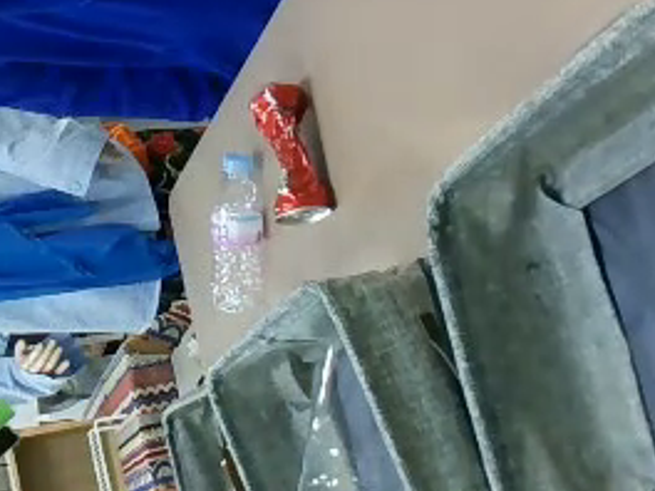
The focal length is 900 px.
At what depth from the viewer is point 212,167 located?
3.589 feet

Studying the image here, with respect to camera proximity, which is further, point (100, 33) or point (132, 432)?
point (132, 432)

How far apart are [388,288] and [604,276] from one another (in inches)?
6.31

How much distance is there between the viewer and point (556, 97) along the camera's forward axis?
396 millimetres

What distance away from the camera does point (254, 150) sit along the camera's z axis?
0.96 m

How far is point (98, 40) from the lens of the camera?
3.028ft

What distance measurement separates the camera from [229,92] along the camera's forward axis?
1016 mm

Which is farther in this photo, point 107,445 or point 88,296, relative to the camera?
point 107,445

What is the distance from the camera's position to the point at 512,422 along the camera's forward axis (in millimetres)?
471

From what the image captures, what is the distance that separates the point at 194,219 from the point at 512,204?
0.75m

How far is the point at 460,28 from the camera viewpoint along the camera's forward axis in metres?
0.59

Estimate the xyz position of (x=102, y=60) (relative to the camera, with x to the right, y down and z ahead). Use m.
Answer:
(-0.251, -0.210, 0.970)

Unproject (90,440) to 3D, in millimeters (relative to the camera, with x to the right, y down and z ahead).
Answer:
(-701, 573, 2537)

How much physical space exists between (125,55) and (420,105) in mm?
449

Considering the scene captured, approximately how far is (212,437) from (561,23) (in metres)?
0.82

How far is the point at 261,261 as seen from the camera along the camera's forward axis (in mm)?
979

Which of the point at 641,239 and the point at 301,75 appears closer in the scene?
the point at 641,239

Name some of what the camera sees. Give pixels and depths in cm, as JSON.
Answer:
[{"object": "Can basket", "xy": [497, 283], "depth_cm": 50.1}]
